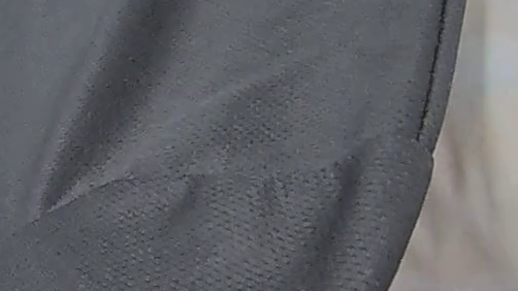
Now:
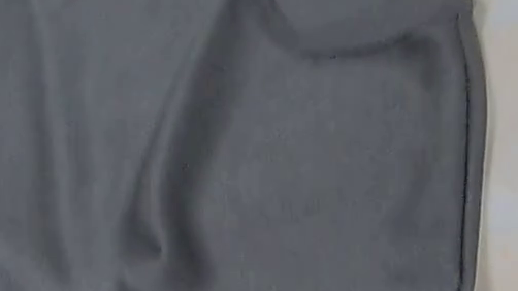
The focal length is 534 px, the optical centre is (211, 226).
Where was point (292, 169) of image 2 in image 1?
[273, 33]
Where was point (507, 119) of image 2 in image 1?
out of view
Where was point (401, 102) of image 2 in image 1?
out of view
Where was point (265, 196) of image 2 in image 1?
[244, 63]
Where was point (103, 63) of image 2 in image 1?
out of view
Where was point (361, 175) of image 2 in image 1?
[350, 31]
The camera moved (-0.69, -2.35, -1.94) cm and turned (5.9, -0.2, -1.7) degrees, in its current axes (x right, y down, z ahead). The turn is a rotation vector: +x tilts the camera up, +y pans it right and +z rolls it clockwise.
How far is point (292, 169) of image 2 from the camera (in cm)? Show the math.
Same point in image 1: (273, 33)
Lens distortion: too large to triangulate
Depth ≈ 18.9 cm
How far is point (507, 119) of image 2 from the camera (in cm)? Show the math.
Same point in image 1: out of view, so can't triangulate
Depth ≈ 15.9 cm
